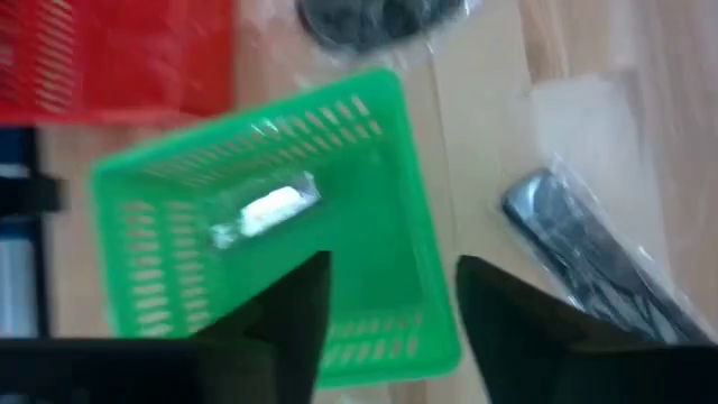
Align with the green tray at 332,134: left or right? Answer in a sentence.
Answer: That's left.
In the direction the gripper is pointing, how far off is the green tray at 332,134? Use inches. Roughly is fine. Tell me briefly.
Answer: 3 in in the pointing direction.
